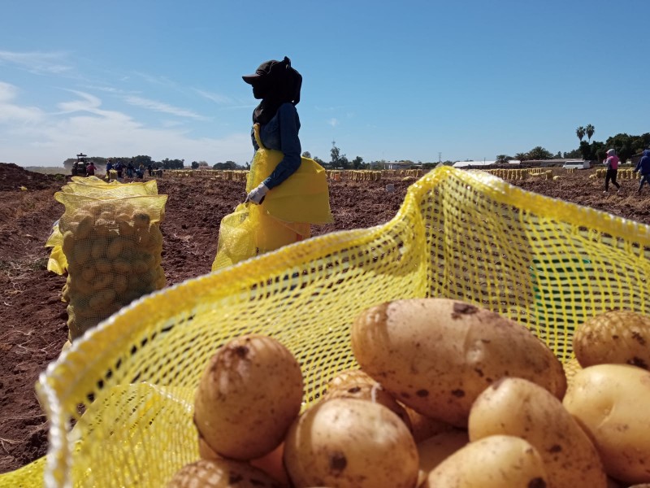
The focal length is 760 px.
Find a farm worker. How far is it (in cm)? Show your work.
Pixel: (275, 174)
Endpoints: (264, 252), (288, 58)
Size in the image = √((288 − 264)² + (252 − 58)²) = 195 px
Real size ≈ 107.2 cm
Distance = focal length × real size ÷ size in the image = 760 × 107.2 ÷ 195 = 417.8 cm
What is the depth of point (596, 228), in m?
2.751
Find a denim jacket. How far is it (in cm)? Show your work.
Pixel: (282, 142)
Endpoints: (279, 184), (283, 103)
Size in the image = √((283 − 279)² + (184 − 103)²) = 81 px
Real size ≈ 43.3 cm
Distance = focal length × real size ÷ size in the image = 760 × 43.3 ÷ 81 = 406.3 cm
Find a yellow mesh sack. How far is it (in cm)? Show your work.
Pixel: (110, 254)
Endpoints: (80, 335), (129, 197)
Size in the image = √((129 − 80)² + (335 − 197)²) = 146 px
Real size ≈ 81.7 cm
Distance = focal length × real size ÷ size in the image = 760 × 81.7 ÷ 146 = 425.3 cm
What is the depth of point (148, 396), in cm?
246.4
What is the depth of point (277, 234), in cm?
425.0
